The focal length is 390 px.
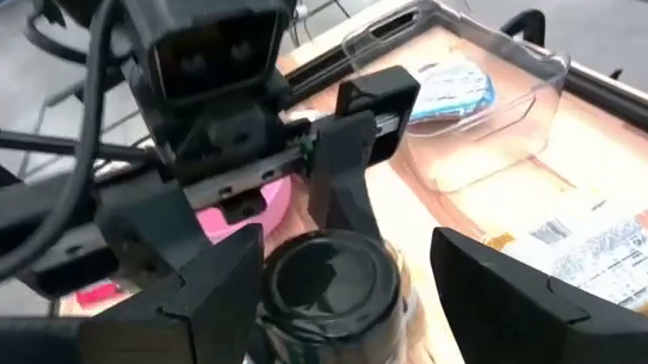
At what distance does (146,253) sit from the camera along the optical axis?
0.14 m

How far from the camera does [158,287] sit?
0.07 metres

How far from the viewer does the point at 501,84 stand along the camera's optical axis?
0.51 meters

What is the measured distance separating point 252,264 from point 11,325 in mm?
59

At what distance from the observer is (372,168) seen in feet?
1.65

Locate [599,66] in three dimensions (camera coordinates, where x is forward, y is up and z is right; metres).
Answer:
(1.587, 0.472, 1.121)

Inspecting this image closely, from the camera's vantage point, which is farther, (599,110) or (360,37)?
(360,37)

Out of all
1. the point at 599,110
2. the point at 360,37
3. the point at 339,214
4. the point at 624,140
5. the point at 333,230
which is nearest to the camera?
the point at 333,230

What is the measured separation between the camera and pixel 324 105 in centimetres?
63.0

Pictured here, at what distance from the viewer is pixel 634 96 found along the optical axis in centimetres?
41.3

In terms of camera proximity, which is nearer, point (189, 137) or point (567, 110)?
point (189, 137)

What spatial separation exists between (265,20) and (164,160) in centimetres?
6.8

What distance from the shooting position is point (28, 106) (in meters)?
3.09

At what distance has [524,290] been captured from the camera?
68 millimetres

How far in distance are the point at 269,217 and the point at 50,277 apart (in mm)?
302

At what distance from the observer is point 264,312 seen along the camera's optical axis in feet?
0.35

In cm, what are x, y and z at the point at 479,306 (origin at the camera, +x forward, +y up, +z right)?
(8.1, -2.6, 3.2)

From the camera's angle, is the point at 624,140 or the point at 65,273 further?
the point at 624,140

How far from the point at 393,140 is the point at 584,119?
34.8cm

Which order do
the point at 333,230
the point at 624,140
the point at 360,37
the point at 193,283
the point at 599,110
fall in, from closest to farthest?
the point at 193,283
the point at 333,230
the point at 624,140
the point at 599,110
the point at 360,37

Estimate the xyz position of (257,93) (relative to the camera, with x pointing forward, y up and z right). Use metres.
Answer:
(0.159, 0.036, -0.028)

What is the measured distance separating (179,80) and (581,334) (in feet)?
0.43

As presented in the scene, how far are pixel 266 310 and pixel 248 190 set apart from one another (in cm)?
8.2
